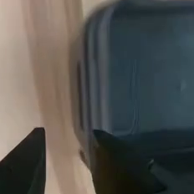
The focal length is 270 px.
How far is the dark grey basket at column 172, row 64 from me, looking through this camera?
0.318 m.
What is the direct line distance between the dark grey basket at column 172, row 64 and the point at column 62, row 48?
0.123 m.
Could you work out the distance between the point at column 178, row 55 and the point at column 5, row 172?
0.285 m.
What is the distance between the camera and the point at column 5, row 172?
0.064 m.
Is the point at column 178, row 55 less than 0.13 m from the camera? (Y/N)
N.
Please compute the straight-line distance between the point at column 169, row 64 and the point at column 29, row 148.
0.260 m.
